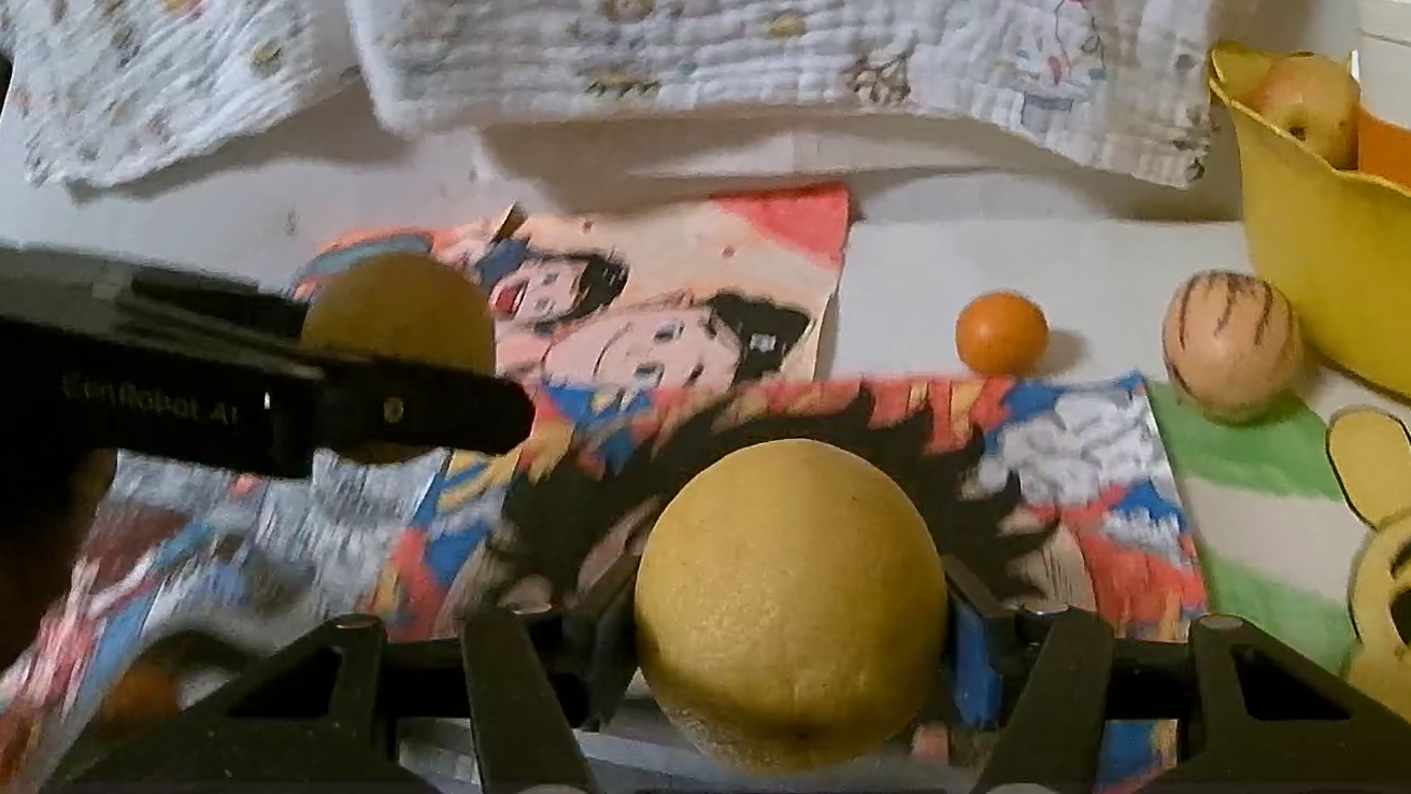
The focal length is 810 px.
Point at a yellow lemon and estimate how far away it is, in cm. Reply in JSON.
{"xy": [788, 582], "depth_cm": 10.5}
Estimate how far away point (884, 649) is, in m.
0.10
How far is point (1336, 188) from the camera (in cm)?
21.4
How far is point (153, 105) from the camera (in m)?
0.45
